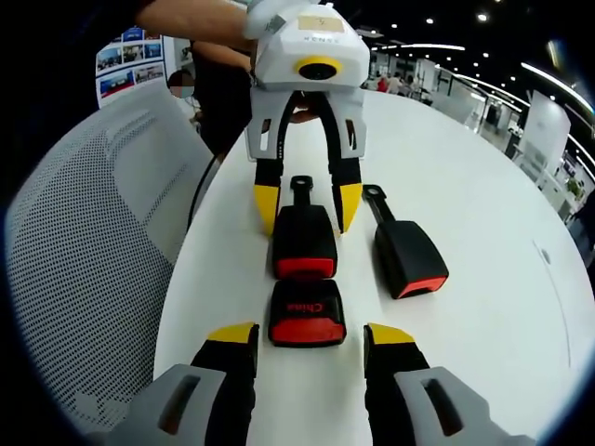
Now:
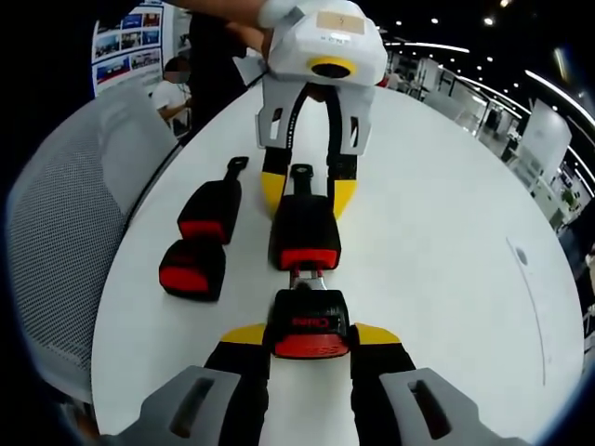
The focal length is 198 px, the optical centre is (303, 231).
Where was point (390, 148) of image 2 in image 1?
[431, 162]
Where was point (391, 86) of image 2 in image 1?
[392, 91]
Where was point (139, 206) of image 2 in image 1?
[186, 234]
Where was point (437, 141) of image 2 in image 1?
[461, 150]
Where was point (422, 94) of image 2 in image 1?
[423, 96]
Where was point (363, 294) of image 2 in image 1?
[454, 308]
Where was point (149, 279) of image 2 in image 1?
hidden
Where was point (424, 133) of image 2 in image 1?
[448, 142]
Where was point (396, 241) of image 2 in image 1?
[464, 257]
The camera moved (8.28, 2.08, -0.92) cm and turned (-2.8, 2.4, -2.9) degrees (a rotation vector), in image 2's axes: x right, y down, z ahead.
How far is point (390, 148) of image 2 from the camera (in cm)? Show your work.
Same point in image 1: (431, 162)
Lens distortion: too large to triangulate
Depth by eye ~ 34.3 cm
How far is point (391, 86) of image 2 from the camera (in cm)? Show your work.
Same point in image 1: (392, 91)
Lens distortion: too large to triangulate
Depth by eye ~ 388.3 cm
